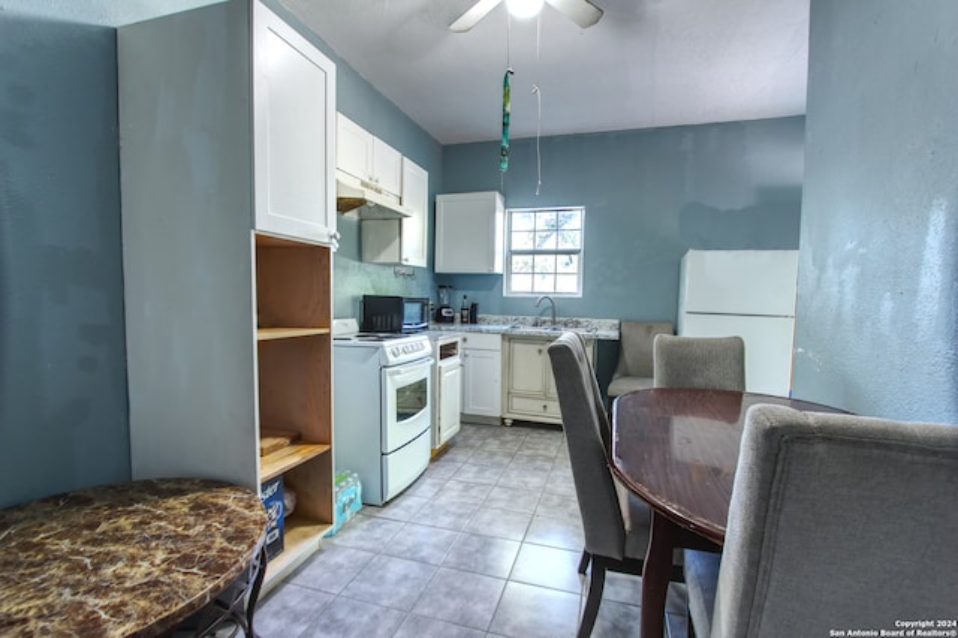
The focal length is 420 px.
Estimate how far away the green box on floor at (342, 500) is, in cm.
215.6
